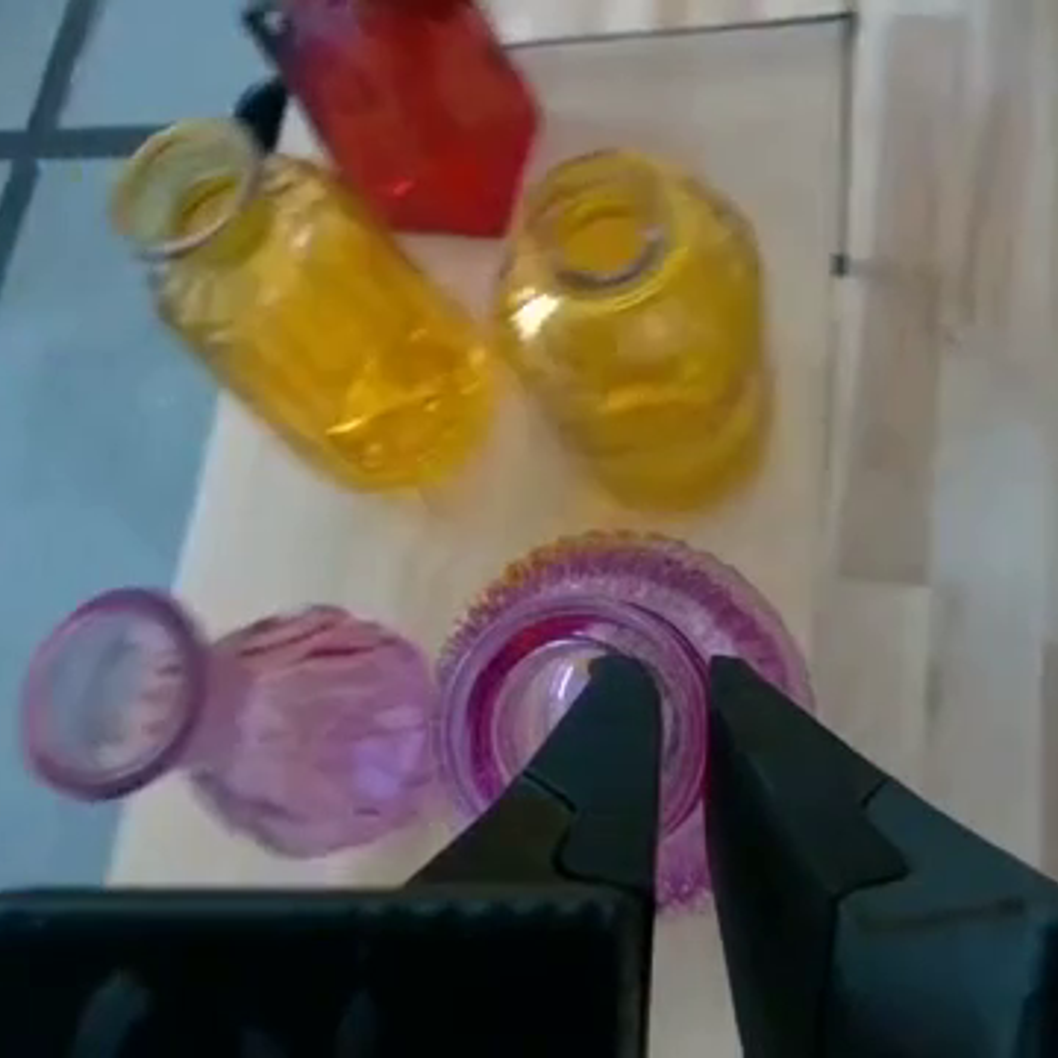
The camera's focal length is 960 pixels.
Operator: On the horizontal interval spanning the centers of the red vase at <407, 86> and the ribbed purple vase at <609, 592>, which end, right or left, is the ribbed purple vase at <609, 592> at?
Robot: right
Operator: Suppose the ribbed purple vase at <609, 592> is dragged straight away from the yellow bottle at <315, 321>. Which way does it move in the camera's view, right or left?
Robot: right
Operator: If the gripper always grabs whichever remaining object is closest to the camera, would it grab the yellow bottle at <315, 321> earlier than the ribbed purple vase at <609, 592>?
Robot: no
